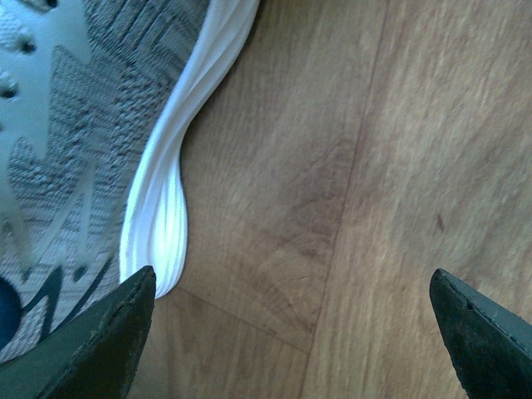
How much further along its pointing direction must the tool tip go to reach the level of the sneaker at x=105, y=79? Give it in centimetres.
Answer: About 3.7 centimetres.
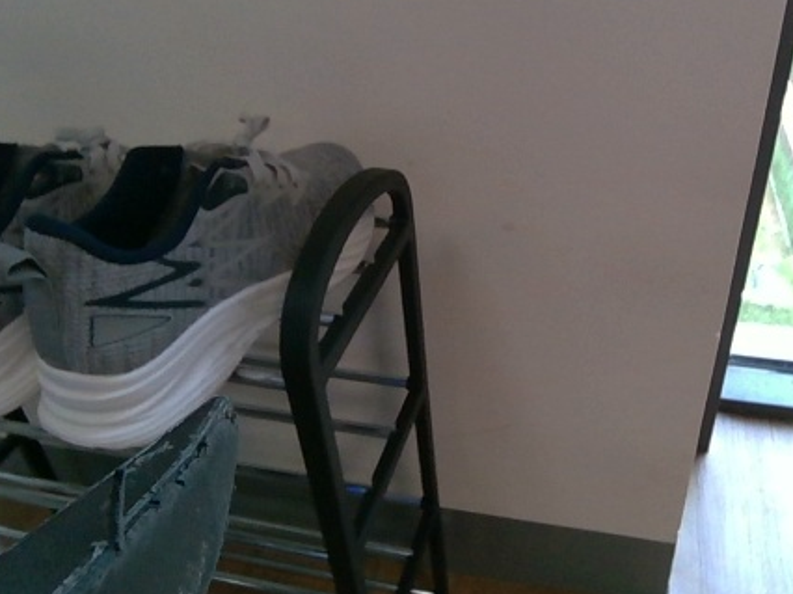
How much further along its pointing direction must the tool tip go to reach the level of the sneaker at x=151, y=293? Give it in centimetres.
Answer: About 22.1 centimetres.
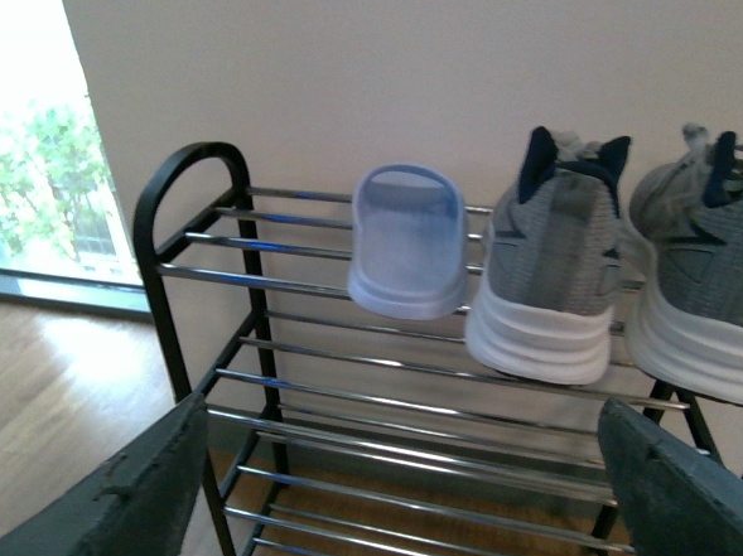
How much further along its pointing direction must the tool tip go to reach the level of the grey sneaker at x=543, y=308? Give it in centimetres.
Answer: About 14.2 centimetres.
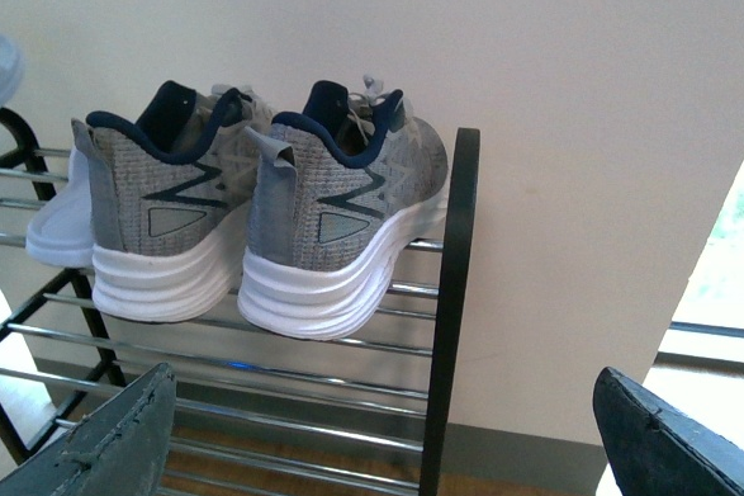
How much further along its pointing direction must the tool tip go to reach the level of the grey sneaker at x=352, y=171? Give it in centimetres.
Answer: About 17.8 centimetres.
